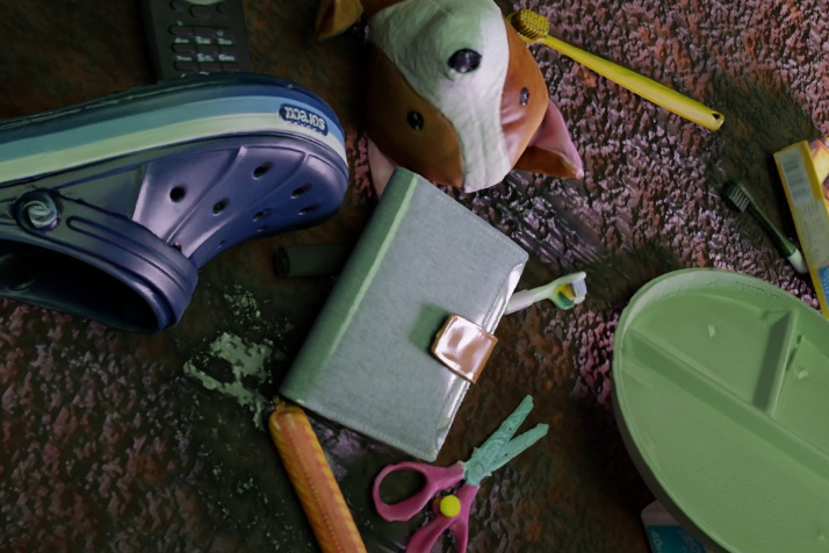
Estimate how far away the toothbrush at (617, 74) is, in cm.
71.3
